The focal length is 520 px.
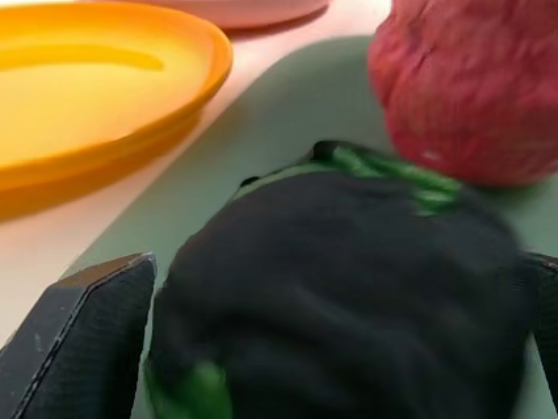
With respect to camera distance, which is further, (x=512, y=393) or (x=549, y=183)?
(x=549, y=183)

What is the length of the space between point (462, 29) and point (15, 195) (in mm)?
157

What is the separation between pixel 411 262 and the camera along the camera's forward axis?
0.070 meters

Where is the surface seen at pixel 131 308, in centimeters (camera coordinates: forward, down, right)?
(8.9, 1.7, -2.5)

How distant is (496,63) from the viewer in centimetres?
13.4

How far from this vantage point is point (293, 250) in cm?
7.3

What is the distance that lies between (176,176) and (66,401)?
0.129m

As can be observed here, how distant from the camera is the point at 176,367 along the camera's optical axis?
0.219 ft

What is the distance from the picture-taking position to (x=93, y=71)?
0.276m

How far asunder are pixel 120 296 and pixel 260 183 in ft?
0.100

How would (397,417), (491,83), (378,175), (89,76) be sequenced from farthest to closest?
(89,76) → (491,83) → (378,175) → (397,417)

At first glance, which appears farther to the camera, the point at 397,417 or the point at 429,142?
the point at 429,142

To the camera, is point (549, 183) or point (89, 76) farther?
point (89, 76)

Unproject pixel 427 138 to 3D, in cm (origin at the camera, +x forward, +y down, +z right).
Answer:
(15.2, -2.1, 4.3)

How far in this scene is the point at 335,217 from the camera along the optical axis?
7.8cm

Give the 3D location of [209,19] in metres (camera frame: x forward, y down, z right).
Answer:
(0.317, -0.115, -0.042)

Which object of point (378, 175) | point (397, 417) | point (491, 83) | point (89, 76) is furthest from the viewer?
point (89, 76)

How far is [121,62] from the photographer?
283 mm

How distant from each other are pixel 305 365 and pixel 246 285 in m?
0.014

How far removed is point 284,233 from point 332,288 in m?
0.013

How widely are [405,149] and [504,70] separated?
39 millimetres

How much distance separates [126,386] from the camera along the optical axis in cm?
8.4

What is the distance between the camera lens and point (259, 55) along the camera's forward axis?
29.4 centimetres
